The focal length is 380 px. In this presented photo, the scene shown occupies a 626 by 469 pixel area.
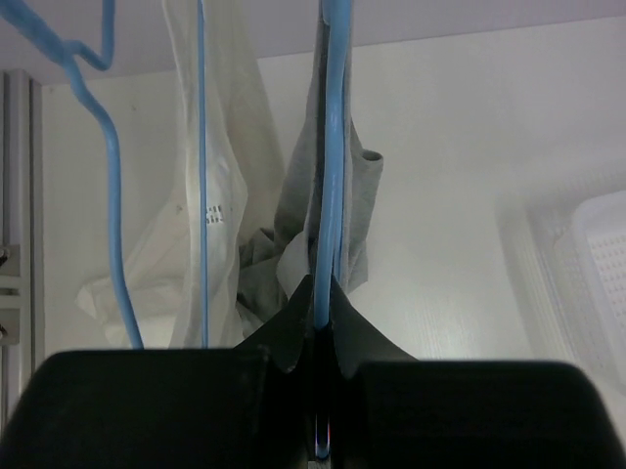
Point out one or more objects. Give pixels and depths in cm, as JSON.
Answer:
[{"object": "cream garment", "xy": [230, 177], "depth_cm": 30.6}]

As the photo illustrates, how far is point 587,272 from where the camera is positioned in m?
0.424

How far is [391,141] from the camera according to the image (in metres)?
0.556

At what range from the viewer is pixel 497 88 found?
0.580 metres

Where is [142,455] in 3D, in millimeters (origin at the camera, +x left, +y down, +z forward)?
(13, 17, 29)

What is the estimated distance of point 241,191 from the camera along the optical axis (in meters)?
0.321

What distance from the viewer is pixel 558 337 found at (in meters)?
0.510

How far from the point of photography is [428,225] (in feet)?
1.751

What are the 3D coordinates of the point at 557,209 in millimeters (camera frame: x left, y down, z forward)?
(-345, -37, 546)

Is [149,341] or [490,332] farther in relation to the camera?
[490,332]

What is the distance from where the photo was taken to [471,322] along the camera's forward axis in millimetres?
510

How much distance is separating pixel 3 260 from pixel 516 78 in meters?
0.745

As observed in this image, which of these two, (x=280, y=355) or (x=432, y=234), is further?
(x=432, y=234)

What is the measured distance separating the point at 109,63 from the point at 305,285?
55.4 centimetres

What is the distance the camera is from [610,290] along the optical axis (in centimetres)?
52.2

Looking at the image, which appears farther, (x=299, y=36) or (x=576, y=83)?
(x=576, y=83)

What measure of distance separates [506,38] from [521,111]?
5.00 inches
